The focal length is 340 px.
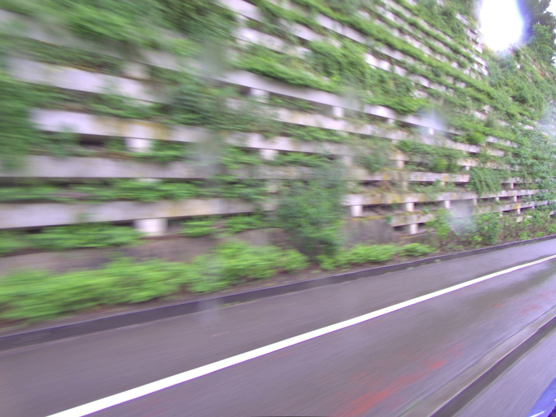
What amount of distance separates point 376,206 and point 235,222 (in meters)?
4.52

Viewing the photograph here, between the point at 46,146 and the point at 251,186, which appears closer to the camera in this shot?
the point at 46,146

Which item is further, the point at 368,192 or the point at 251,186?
the point at 368,192

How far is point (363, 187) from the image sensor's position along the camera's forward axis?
8533mm

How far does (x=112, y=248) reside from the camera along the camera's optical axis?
466 cm

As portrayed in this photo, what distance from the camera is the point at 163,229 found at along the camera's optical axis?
5.39m

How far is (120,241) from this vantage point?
15.4 feet

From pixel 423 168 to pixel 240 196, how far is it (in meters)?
6.53

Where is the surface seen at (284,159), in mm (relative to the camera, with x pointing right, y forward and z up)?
(138, 6813, 935)

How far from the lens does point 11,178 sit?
170 inches

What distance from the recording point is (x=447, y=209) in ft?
29.8

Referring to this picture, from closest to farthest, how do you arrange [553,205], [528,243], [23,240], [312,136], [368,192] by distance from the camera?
[23,240]
[312,136]
[368,192]
[528,243]
[553,205]

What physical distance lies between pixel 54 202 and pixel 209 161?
7.20 feet

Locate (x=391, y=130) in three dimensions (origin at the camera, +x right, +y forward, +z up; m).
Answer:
(3.19, 9.58, 2.12)

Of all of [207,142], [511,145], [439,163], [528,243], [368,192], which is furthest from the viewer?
[511,145]

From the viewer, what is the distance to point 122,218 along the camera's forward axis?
4.89m

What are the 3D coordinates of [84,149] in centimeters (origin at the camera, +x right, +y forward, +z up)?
(-257, 469, 75)

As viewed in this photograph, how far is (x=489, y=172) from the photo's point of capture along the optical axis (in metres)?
13.2

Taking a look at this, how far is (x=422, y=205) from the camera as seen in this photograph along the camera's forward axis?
411 inches

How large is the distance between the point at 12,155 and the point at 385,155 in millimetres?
7828

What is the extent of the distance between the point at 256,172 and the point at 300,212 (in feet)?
3.56

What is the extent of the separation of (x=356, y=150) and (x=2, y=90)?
265 inches

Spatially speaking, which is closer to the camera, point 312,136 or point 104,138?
point 104,138
